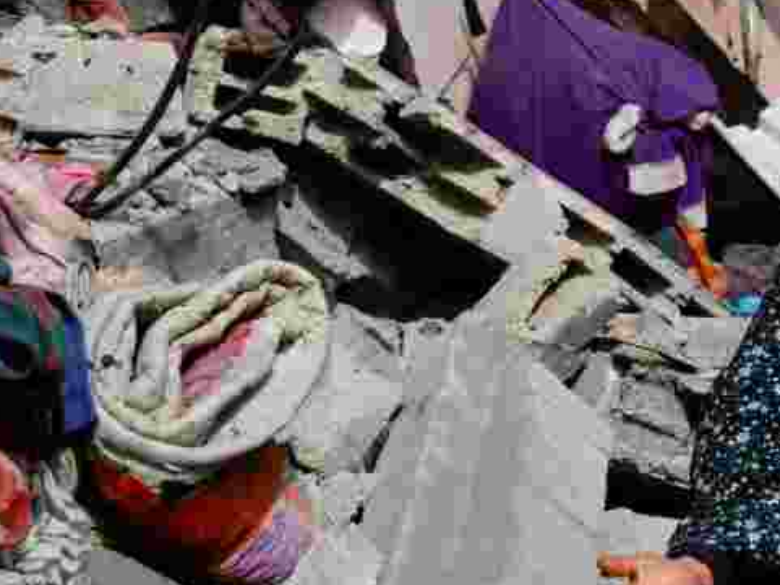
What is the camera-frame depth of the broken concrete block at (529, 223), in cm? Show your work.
Edge pixels: (554, 182), (499, 259)
Physical span across the line of sight ≈ 30.6 cm
Apparent span = √((554 − 499)² + (259 − 182)²) = 95 px
Focal length ≈ 1860 px
Distance = focal length × physical span / apparent span = 1860 × 30.6 / 95 = 599.1 cm
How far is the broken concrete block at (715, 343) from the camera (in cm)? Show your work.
Edge pixels: (683, 328), (746, 328)
Physical span across the line of sight ≈ 20.6 cm
Apparent span = 746 − 683 = 63 px
Distance = focal length × physical span / apparent span = 1860 × 20.6 / 63 = 608.2 cm
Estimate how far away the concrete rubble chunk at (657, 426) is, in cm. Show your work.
Edge pixels: (651, 381), (651, 476)
Physical span across the line of sight ≈ 26.9 cm
Apparent span = 476 − 381 = 95 px
Distance = focal length × physical span / apparent span = 1860 × 26.9 / 95 = 526.7 cm
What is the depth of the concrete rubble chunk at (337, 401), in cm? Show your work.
Edge pixels: (359, 354), (301, 465)
Physical span across the line of sight ≈ 29.5 cm
Apparent span = √((359 − 301)² + (465 − 354)²) = 125 px
Distance = focal length × physical span / apparent span = 1860 × 29.5 / 125 = 439.0 cm
